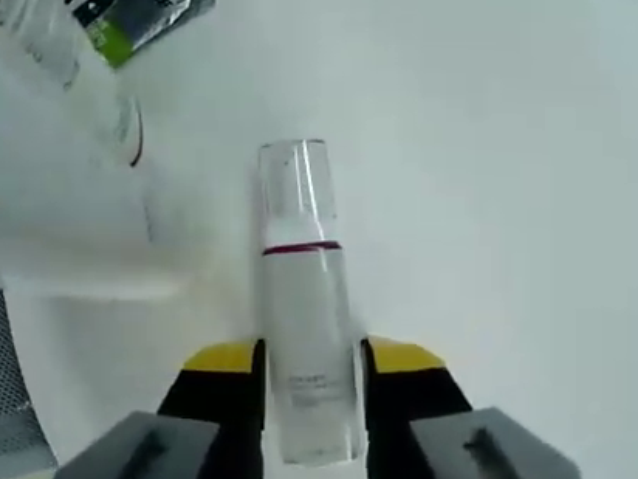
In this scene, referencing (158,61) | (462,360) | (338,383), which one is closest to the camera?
(338,383)

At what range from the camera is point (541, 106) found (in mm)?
149

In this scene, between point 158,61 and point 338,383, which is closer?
point 338,383

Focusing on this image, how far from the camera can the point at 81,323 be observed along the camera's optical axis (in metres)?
0.129

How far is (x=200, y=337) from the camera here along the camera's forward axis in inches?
5.12

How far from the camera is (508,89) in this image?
150mm

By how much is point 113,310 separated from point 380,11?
22.0 cm

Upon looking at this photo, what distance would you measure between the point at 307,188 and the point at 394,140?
0.054m

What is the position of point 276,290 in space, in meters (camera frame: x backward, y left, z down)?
(-0.110, 0.014, 0.018)

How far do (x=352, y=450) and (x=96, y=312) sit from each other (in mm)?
129

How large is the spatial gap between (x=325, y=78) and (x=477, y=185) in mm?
92

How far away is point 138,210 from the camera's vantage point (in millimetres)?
131

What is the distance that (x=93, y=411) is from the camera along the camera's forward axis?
0.122 metres

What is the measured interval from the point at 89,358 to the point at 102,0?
255 millimetres

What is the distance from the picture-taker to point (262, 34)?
0.155 metres

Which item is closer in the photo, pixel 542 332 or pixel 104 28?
pixel 542 332

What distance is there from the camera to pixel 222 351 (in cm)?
10.0

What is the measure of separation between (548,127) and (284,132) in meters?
0.151

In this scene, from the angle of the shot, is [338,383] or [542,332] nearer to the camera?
[338,383]

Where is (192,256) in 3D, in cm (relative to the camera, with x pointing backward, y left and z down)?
(-13.6, 5.5, 0.9)

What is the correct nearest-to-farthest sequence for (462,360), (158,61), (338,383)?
(338,383)
(462,360)
(158,61)

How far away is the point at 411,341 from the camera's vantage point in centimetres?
13.0

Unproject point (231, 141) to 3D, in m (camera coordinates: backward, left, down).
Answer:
(-0.144, 0.041, -0.045)
